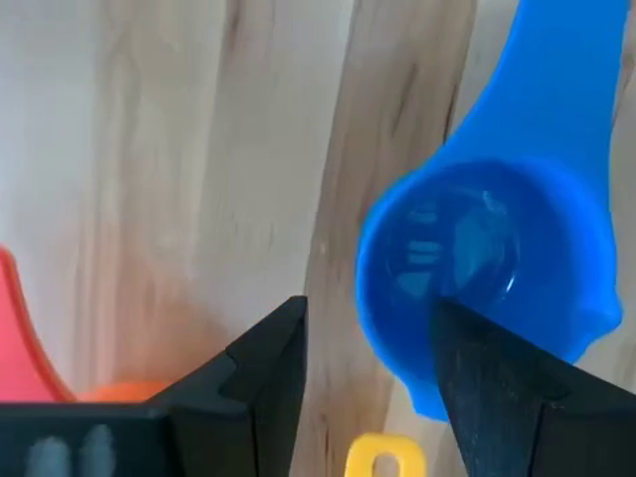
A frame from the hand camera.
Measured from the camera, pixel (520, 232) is 14.6 centimetres away.
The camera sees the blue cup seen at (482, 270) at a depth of 15.7 centimetres.
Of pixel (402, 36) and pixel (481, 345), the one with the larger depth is pixel (402, 36).
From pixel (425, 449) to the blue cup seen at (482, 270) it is 8.4 centimetres.
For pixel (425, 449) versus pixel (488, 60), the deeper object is pixel (425, 449).
